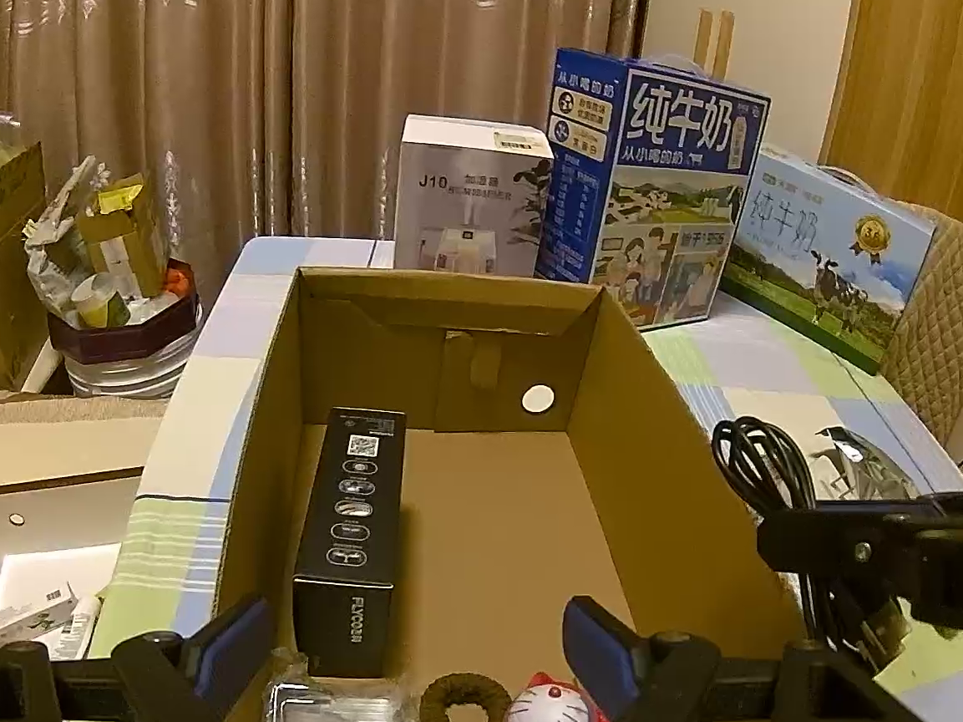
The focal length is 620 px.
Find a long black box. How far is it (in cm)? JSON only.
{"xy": [344, 580], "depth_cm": 25.8}
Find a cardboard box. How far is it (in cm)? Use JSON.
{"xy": [655, 149], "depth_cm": 47.5}
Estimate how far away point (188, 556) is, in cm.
36.2
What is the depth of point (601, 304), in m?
0.403
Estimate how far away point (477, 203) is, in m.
0.516
